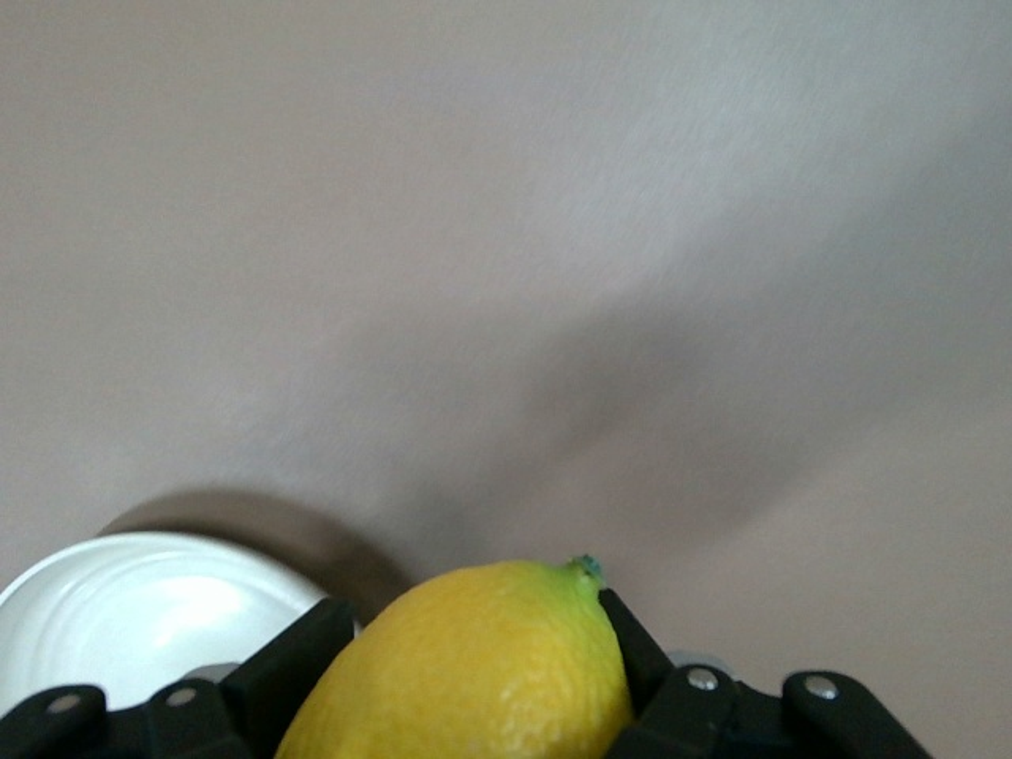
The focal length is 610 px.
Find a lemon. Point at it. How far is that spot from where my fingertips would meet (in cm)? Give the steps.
Where the fingertips would meet: at (469, 604), depth ≈ 16.4 cm
Lemon: at (494, 663), depth ≈ 10.4 cm
Ahead = object depth - fingertip depth = 10.4 - 16.4 = -6.0 cm
Right of the fingertips ≈ 0.8 cm
Down from the fingertips ≈ -1.2 cm
Distance = √(ahead² + right² + down²) = √((-6.0)² + 0.8² + (-1.2)²) = 6.2 cm
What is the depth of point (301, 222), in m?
0.234
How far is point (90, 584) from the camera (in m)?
0.251
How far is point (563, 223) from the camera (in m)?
0.221
